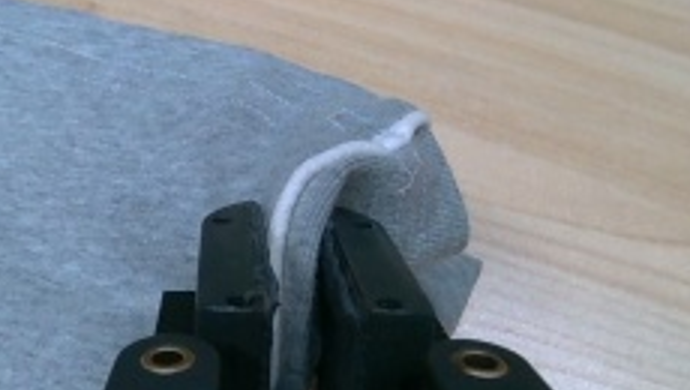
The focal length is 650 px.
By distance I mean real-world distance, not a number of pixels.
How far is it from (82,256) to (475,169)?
0.362ft

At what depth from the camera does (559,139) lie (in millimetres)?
197

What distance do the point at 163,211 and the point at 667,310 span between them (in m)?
0.125

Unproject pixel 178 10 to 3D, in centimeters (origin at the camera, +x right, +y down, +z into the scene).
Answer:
(-5.6, -6.2, 21.7)

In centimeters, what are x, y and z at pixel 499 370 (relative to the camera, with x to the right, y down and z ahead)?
(1.7, 2.0, 7.5)

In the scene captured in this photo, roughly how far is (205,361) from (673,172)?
0.162 metres

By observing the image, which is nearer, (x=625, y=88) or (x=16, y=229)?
(x=16, y=229)

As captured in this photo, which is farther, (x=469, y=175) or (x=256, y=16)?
(x=256, y=16)

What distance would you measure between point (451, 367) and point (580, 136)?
14.0cm

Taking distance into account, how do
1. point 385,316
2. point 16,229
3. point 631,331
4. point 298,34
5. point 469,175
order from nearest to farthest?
point 385,316 < point 16,229 < point 631,331 < point 469,175 < point 298,34

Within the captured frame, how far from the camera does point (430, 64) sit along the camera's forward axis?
0.686ft

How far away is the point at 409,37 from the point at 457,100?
1.09 inches

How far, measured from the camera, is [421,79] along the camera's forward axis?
206mm

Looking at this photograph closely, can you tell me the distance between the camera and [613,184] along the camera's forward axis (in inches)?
7.51

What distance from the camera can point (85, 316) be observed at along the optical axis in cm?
12.1

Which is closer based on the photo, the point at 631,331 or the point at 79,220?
the point at 79,220

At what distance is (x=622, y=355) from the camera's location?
0.166 metres

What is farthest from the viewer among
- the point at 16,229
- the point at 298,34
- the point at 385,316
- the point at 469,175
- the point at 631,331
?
the point at 298,34

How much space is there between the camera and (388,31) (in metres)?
0.215

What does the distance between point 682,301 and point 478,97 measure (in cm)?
7.6

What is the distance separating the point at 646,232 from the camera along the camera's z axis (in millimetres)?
184

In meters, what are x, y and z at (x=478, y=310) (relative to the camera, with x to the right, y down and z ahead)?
(0.032, 0.029, 0.169)

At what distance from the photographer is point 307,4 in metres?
0.220
